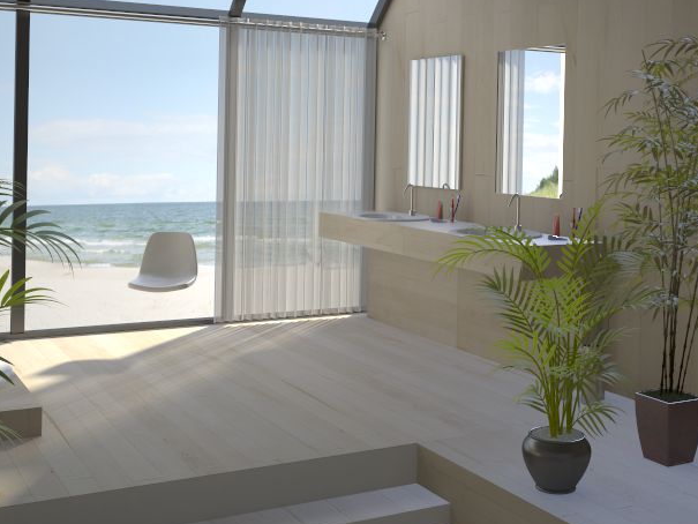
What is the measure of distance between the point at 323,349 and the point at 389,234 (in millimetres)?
806

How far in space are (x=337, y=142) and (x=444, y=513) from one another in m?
3.64

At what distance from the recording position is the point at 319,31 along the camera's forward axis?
23.4 ft

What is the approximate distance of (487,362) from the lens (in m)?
6.03

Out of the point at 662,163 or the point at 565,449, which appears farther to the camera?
the point at 662,163

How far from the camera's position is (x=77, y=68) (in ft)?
53.9

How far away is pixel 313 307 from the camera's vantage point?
743 centimetres

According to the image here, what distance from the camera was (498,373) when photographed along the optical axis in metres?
5.77

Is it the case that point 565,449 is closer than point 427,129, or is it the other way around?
point 565,449

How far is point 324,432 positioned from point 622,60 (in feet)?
7.82

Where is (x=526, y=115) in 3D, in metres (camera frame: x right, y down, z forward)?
(1.04, -0.85, 5.89)

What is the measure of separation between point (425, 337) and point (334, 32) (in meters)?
2.25

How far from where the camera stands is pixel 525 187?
5934 mm

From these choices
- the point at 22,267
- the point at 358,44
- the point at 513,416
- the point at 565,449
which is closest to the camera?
the point at 565,449

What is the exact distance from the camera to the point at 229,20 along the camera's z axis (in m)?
6.83

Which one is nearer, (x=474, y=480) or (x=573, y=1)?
(x=474, y=480)

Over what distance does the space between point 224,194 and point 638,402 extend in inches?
140

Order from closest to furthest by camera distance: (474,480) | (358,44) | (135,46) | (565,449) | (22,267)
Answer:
1. (565,449)
2. (474,480)
3. (22,267)
4. (358,44)
5. (135,46)

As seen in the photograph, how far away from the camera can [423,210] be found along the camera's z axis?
22.9ft

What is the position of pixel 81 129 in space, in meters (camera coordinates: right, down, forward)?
(-4.28, -2.13, 16.57)

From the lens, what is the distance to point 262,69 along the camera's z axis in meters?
7.01

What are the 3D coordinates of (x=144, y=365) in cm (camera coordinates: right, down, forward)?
(-114, 57, 593)

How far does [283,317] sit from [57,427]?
2841 mm
